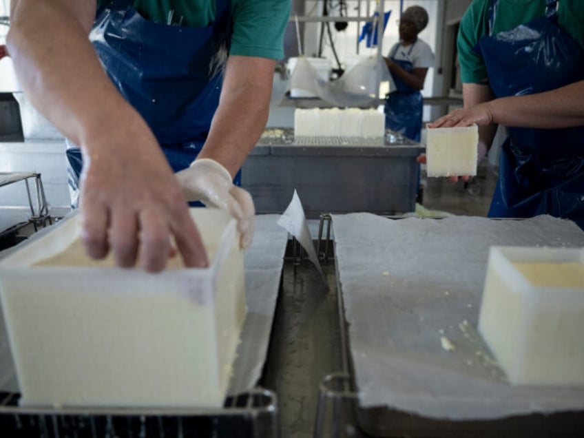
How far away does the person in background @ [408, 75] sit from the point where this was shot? 4.29 metres
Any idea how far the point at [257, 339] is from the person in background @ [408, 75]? 3.47 metres
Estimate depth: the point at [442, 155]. 1.76 metres
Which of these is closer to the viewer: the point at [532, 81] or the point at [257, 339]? The point at [257, 339]
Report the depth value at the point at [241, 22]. 1.55 metres
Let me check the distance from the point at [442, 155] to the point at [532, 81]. 0.34 metres
